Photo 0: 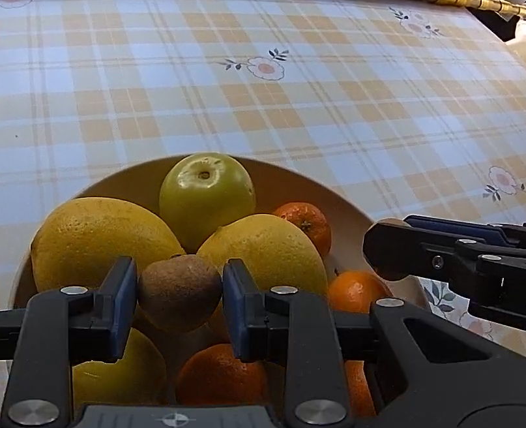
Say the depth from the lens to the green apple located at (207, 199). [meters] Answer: I'd estimate 0.222 metres.
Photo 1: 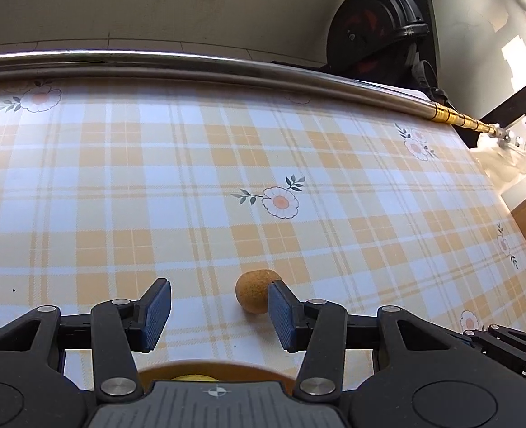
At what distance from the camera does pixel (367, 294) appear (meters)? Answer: Roughly 0.245 metres.
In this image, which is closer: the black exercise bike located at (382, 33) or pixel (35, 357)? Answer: Pixel (35, 357), I think.
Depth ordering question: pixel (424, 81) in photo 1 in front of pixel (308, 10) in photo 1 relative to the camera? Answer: Yes
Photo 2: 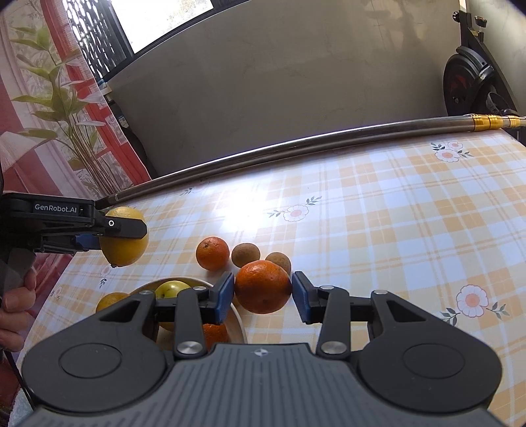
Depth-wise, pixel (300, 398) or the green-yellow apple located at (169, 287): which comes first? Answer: Pixel (300, 398).
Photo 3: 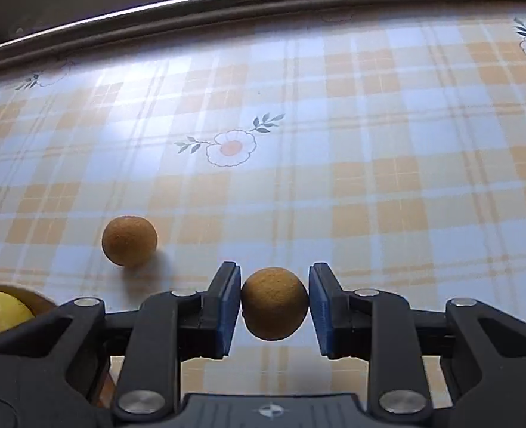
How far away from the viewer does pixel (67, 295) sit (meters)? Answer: Estimated at 0.230 metres.
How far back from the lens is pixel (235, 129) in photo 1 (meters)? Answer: Estimated at 0.297 metres.
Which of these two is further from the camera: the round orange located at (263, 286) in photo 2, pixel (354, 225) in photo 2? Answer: That's pixel (354, 225) in photo 2.
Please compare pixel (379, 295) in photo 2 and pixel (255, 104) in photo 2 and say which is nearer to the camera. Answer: Pixel (379, 295) in photo 2 is closest.
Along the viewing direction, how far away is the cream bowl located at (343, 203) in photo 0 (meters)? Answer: Approximately 0.267 metres.
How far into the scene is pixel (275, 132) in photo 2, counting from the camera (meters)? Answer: Maybe 1.393 metres.
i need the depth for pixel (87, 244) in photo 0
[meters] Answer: I'd estimate 0.173 metres.
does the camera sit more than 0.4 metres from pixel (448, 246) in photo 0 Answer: No
